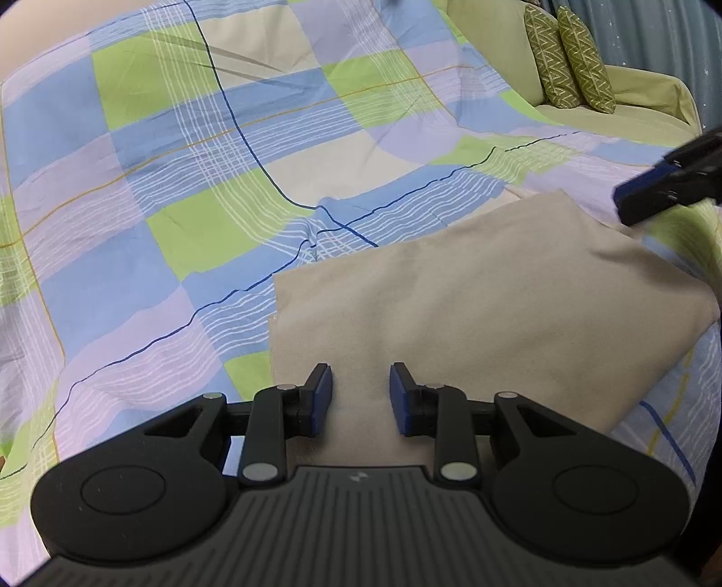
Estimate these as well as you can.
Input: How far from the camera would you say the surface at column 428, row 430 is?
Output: Looks like 10.1 cm.
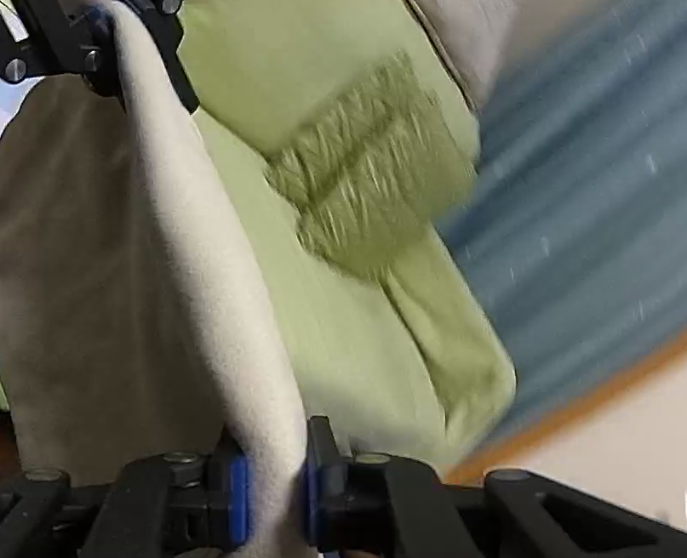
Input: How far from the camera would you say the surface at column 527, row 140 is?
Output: Looks like 158.1 cm.
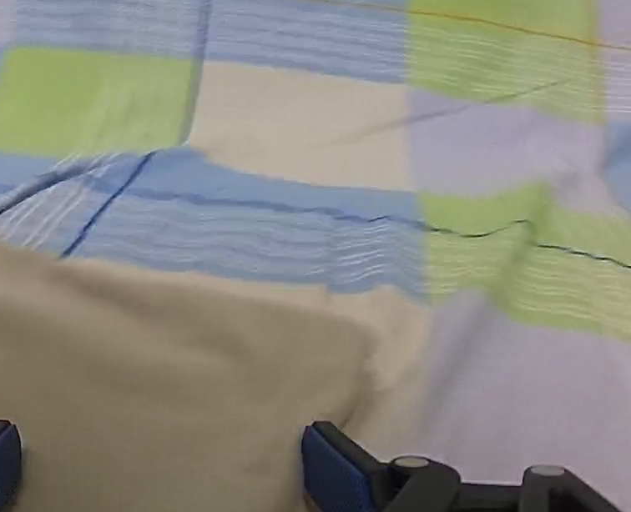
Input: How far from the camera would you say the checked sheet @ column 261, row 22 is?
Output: Looks like 51.1 cm.
